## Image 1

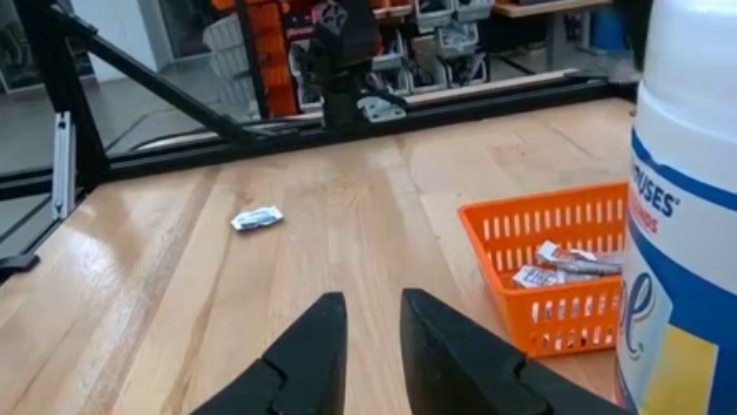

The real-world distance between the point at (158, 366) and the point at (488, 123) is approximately 52.1 cm.
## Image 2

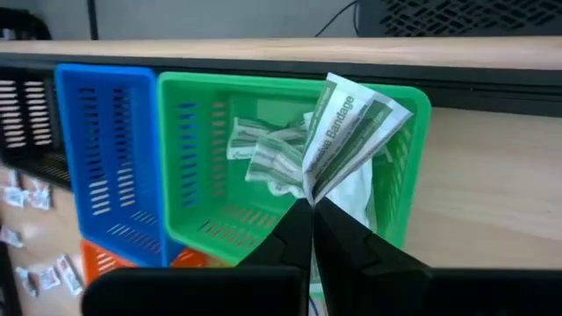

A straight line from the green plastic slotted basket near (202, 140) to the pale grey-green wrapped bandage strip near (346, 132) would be 13.2 cm long.
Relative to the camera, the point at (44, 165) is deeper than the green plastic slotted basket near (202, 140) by 10.9 cm.
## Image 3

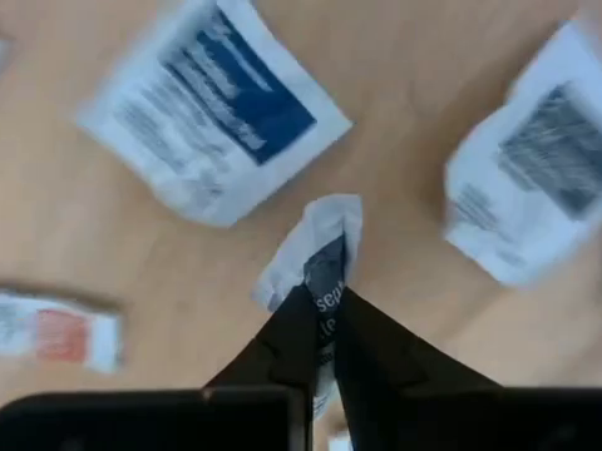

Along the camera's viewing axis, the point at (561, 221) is 11.2 cm out.
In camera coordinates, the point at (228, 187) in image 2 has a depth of 23.5 cm.
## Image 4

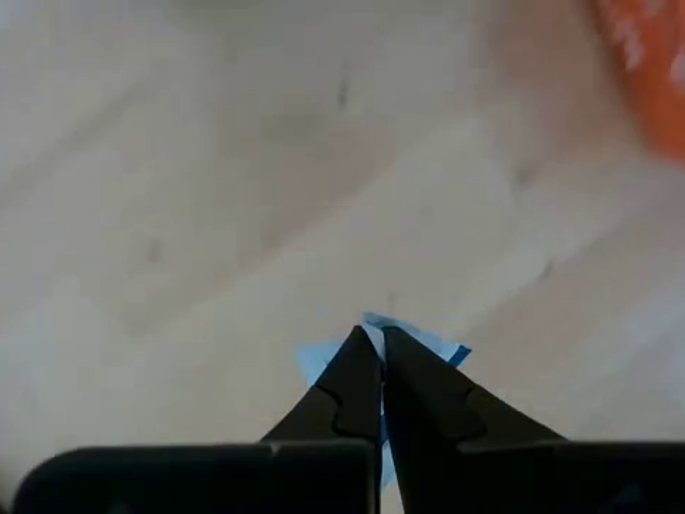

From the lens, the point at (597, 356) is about 26.2 cm away.
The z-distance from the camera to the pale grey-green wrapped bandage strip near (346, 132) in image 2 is 10.2 cm.
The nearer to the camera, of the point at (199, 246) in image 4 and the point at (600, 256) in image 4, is the point at (199, 246) in image 4.
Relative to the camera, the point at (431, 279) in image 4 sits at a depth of 23.5 cm.
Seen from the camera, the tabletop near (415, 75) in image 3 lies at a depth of 9.5 cm.
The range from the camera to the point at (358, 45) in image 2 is 17.3 cm.
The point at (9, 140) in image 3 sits 9.7 cm from the camera.
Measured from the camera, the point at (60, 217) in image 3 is 10.7 cm away.
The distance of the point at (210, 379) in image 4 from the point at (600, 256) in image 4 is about 21.3 cm.
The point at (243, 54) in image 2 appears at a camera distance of 20.3 cm.
